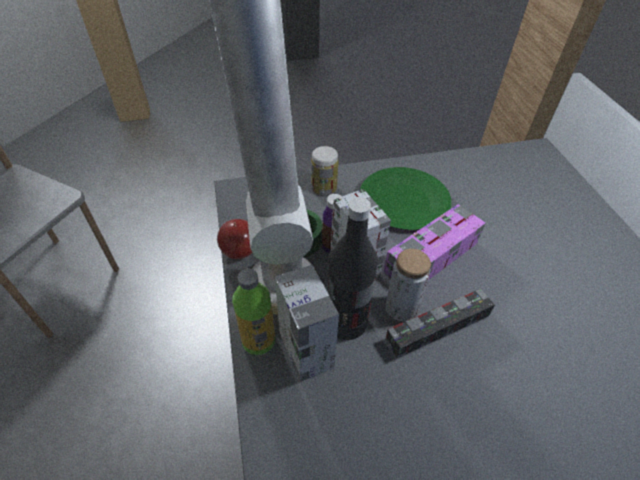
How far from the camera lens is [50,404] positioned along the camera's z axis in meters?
1.66

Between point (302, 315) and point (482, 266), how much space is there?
46.3 cm

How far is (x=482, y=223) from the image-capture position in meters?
0.93

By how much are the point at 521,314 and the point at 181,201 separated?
192.5 cm

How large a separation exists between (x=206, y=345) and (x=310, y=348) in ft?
4.11

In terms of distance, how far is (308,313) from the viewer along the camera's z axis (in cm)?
65.0

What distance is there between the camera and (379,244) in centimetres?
82.1

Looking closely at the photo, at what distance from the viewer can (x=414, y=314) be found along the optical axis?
831 mm

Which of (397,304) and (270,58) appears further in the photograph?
(397,304)

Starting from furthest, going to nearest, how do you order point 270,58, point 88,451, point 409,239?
1. point 88,451
2. point 409,239
3. point 270,58

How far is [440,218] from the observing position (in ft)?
3.06

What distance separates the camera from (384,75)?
3.31m

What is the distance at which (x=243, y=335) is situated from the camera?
0.76m

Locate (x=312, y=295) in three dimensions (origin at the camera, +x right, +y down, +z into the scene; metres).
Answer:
(-0.011, 0.082, 0.671)

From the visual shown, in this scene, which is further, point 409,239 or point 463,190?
point 463,190

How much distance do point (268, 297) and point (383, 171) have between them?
0.52m

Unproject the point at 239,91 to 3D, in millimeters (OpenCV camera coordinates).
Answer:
(-95, -176, 536)
